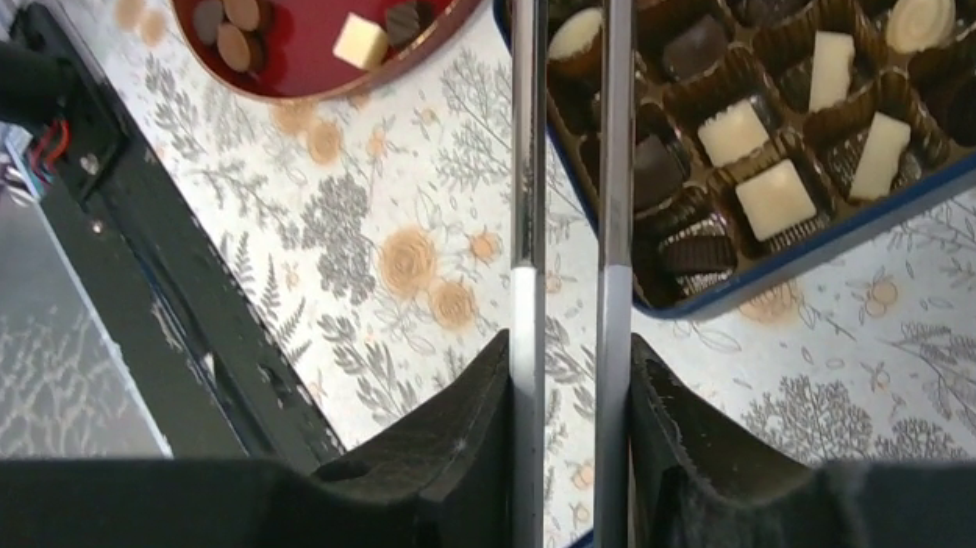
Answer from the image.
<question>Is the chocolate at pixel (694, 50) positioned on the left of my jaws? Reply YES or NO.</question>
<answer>NO</answer>
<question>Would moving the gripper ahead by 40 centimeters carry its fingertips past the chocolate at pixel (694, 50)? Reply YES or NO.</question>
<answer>YES</answer>
